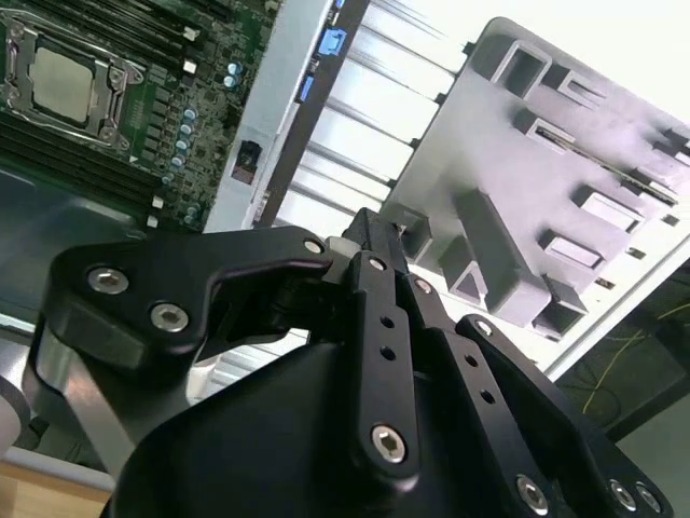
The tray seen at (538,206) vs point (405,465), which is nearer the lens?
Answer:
point (405,465)
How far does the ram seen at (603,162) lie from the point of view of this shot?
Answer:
It's roughly 34.4 cm from the lens.
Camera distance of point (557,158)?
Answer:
34.6 cm from the camera.
